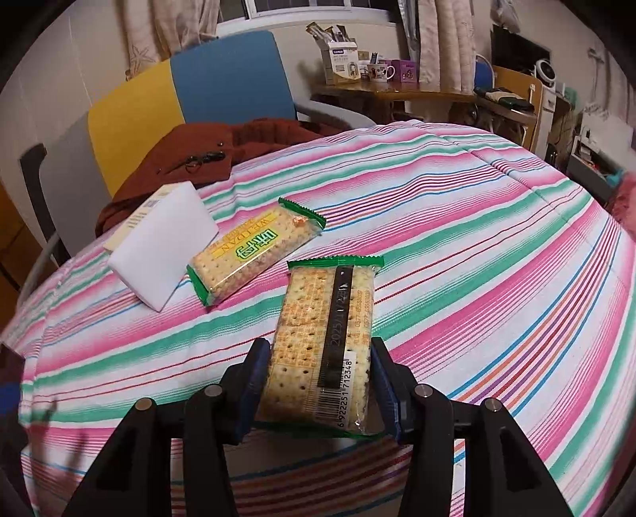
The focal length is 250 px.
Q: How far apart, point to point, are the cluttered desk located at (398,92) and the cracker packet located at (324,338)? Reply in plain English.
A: The 3D distance between the cluttered desk located at (398,92) and the cracker packet located at (324,338) comes to 80.1 centimetres.
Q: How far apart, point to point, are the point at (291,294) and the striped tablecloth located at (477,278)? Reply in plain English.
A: The 3D distance between the point at (291,294) and the striped tablecloth located at (477,278) comes to 12.4 centimetres.
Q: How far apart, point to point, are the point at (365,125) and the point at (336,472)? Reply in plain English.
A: The 3D distance between the point at (365,125) and the point at (336,472) comes to 53.7 centimetres.
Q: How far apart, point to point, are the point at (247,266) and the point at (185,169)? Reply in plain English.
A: The 3D distance between the point at (247,266) and the point at (185,169) comes to 22.9 centimetres.
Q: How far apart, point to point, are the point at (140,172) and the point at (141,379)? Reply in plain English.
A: The 3D distance between the point at (140,172) and the point at (141,379) comes to 36.7 centimetres.
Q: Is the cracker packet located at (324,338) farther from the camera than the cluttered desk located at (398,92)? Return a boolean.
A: False
